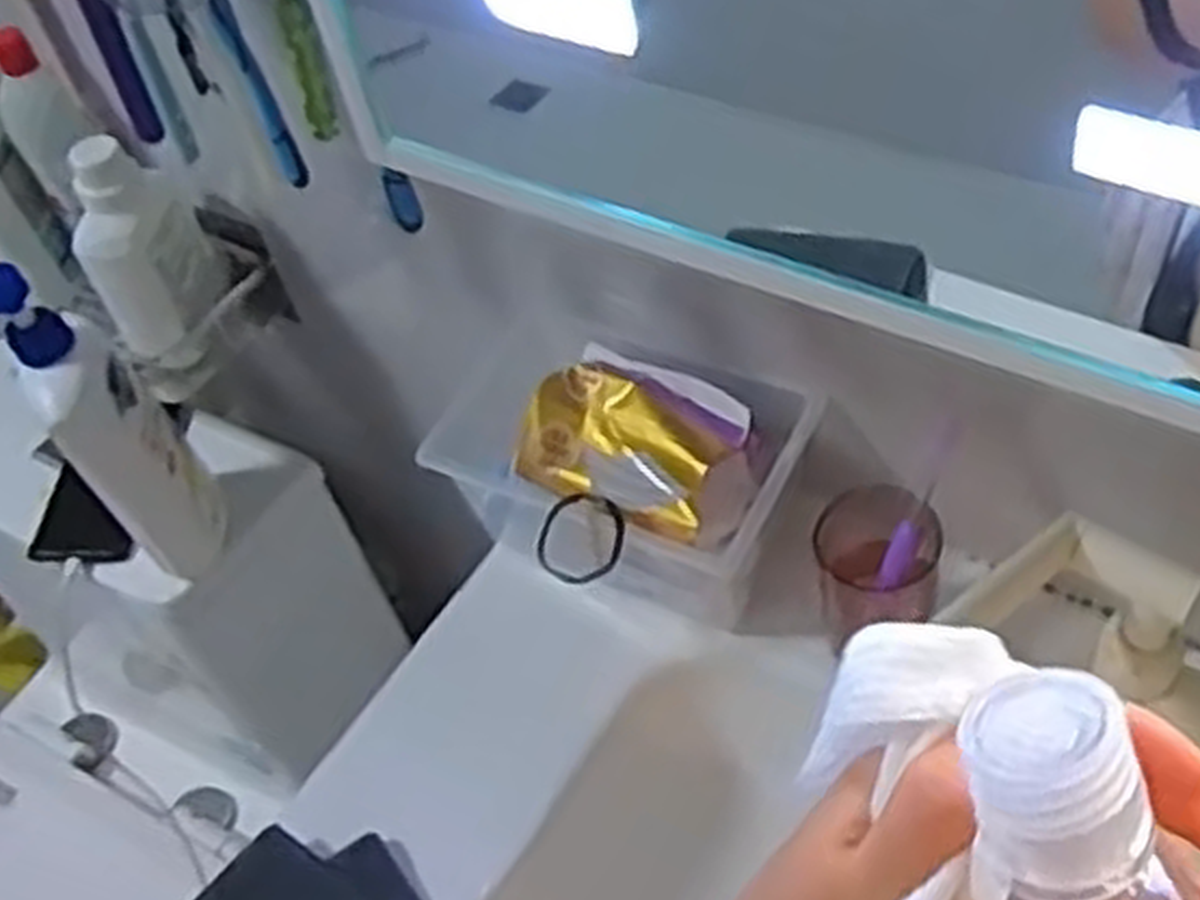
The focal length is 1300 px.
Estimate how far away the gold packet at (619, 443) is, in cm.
73.1
